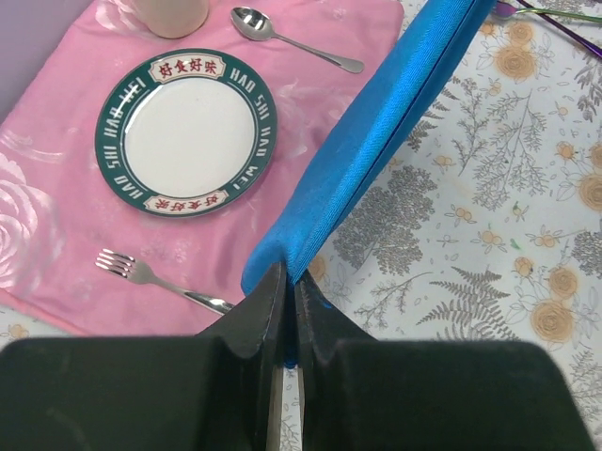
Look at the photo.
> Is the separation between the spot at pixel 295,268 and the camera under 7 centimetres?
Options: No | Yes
No
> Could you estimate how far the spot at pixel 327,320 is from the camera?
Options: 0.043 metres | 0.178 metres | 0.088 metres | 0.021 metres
0.088 metres
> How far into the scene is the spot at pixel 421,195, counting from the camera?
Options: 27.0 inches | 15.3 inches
15.3 inches
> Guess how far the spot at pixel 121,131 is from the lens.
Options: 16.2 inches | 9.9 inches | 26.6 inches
16.2 inches
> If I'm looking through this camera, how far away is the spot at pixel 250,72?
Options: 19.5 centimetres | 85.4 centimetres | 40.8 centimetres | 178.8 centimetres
40.8 centimetres
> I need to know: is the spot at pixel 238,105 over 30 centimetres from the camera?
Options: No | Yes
Yes
